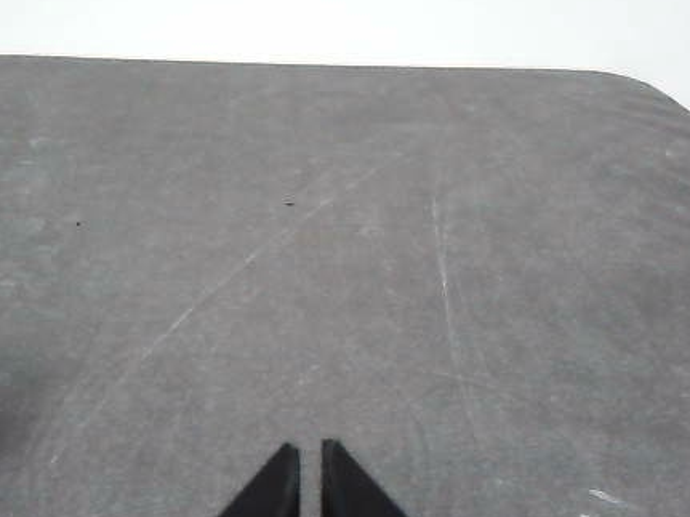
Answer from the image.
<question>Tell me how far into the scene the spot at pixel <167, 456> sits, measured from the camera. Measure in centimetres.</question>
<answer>26.8 cm, roughly.</answer>
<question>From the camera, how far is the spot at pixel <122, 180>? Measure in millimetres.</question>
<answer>461 mm.</answer>
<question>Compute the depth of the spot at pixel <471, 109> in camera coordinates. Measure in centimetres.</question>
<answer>Looks like 63.5 cm.</answer>
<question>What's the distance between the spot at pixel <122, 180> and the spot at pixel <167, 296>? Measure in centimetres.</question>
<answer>About 13.7 cm.</answer>
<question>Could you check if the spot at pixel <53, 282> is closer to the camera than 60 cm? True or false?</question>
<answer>True</answer>
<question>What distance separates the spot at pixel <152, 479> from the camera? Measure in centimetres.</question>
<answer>Around 25.8 cm.</answer>
